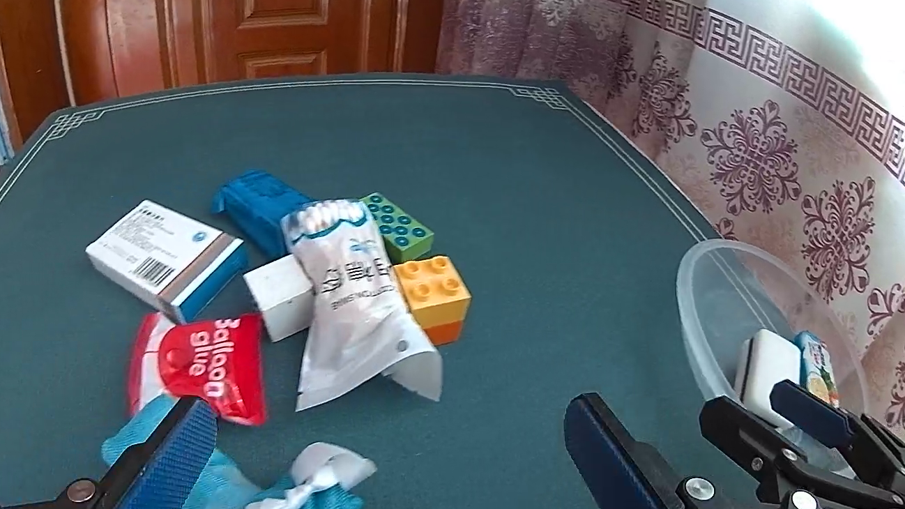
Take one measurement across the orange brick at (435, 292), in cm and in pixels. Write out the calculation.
Real size: about 4.8 cm
Edge pixels: (418, 260), (458, 337)
Apparent size = sqrt((458 - 418)^2 + (337 - 260)^2) = 87 px
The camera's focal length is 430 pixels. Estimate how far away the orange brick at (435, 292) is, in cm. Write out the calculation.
Distance = focal length * real size / apparent size = 430 * 4.8 / 87 = 23.7 cm
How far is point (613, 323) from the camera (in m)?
0.260
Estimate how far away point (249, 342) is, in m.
0.204
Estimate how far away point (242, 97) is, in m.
0.460
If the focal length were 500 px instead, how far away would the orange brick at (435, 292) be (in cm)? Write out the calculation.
Distance = focal length * real size / apparent size = 500 * 4.8 / 87 = 27.6 cm
